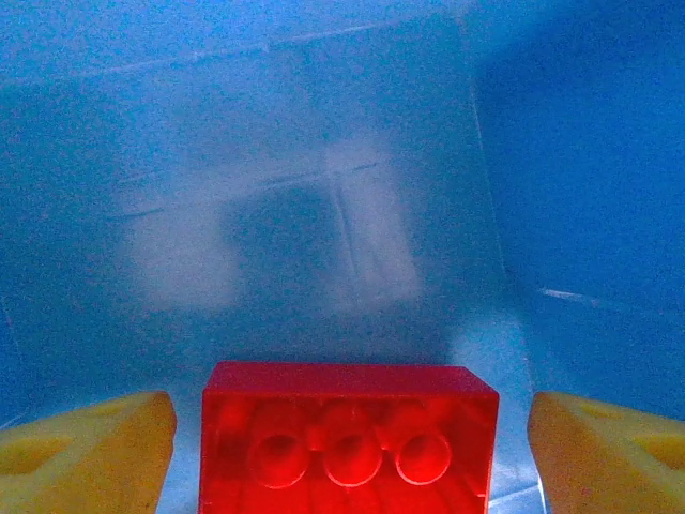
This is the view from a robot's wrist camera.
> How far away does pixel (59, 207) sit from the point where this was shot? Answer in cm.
It's roughly 10.2 centimetres from the lens.
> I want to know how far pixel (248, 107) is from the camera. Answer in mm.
Around 107 millimetres.
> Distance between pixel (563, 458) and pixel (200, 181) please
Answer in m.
About 0.101 metres, straight-line.
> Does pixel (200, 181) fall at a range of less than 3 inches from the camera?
Nope.
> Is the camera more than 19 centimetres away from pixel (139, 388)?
Nope.
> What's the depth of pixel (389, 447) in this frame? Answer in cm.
It's 9.4 centimetres away.
